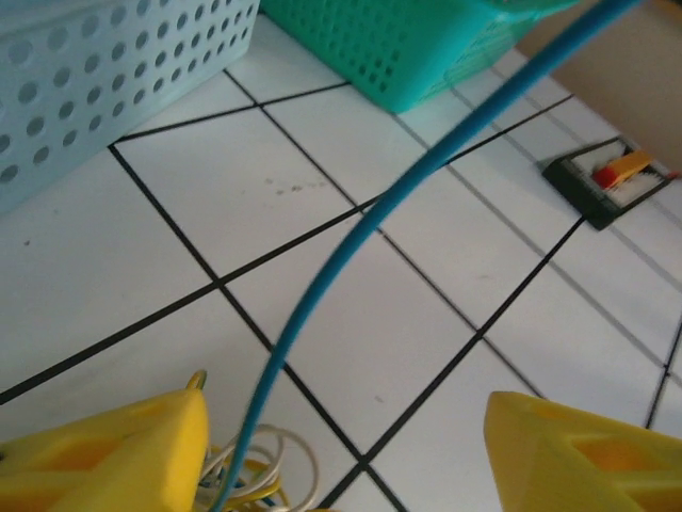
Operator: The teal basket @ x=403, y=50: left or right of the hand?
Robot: That's right.
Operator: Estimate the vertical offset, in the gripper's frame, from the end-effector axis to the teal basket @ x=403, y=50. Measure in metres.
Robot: Move the gripper 0.072 metres up.
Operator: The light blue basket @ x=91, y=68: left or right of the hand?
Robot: That's left.
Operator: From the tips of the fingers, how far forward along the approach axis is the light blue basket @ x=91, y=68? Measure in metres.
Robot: Close to 0.117 metres.
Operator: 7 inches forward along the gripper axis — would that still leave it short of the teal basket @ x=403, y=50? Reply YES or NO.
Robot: YES.
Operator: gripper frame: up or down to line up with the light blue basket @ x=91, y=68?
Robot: You'd move up.
